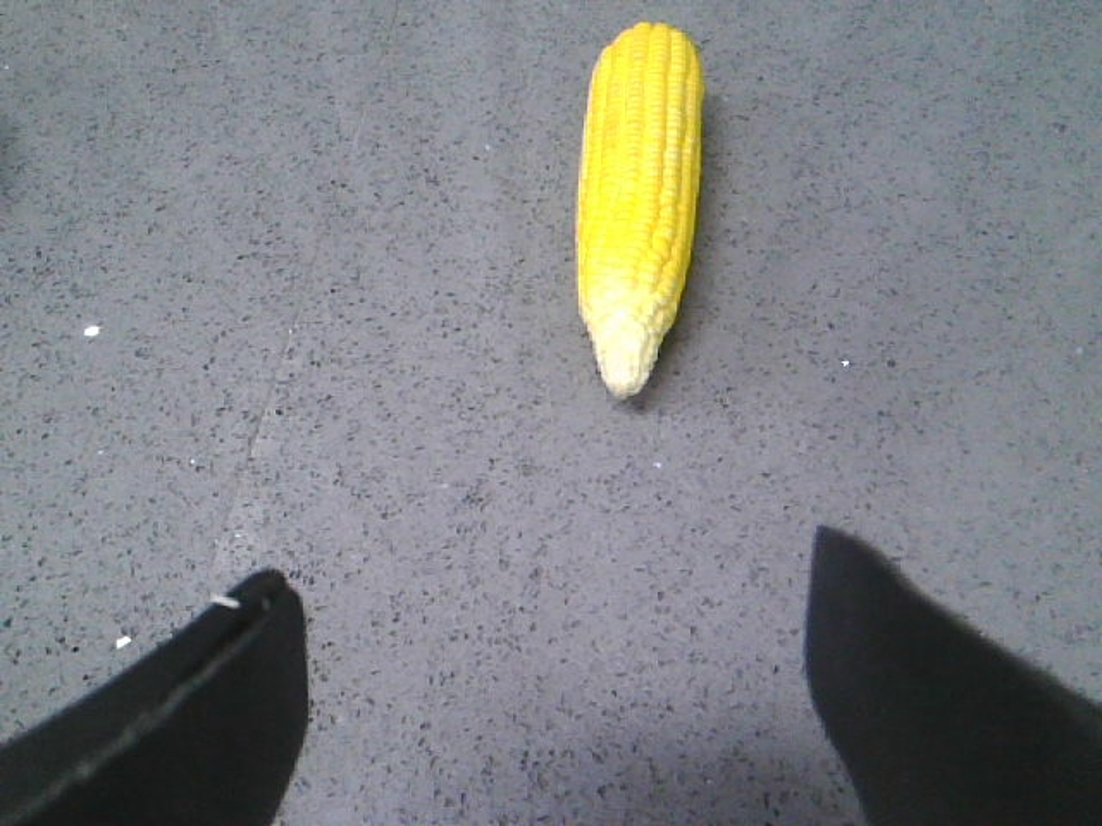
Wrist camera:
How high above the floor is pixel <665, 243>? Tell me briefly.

Its height is 39 millimetres.

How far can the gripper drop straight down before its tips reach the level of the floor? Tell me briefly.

I'd estimate 153 millimetres.

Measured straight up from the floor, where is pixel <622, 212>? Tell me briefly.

Its height is 43 millimetres.

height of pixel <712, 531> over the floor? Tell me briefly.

Its height is 0 millimetres.

